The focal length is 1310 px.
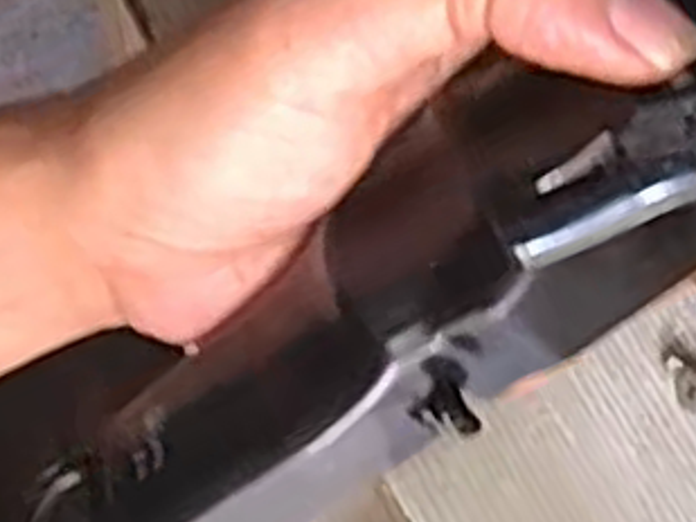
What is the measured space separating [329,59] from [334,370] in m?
0.061

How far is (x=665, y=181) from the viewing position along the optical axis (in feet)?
0.646

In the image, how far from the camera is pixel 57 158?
0.743ft

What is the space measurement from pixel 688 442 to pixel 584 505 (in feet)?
0.083

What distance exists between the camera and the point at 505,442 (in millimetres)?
265

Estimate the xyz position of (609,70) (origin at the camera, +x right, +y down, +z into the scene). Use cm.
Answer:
(3.8, -2.7, 18.9)

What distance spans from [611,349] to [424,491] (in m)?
0.049

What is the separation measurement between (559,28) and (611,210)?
3.0cm

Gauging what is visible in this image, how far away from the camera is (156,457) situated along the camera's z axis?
250 mm

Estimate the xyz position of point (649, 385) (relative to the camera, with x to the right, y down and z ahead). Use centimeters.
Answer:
(6.2, 2.6, 27.2)

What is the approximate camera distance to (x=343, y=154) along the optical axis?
0.668 ft

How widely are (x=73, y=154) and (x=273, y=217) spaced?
3.8cm

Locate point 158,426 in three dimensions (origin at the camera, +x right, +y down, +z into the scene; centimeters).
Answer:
(-3.7, 3.2, 25.3)

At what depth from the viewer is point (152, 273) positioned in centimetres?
24.0

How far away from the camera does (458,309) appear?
0.212 m

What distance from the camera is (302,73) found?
0.630 ft

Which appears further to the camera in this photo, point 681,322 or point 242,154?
point 681,322

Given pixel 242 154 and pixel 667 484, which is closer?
pixel 242 154

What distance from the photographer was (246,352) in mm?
243
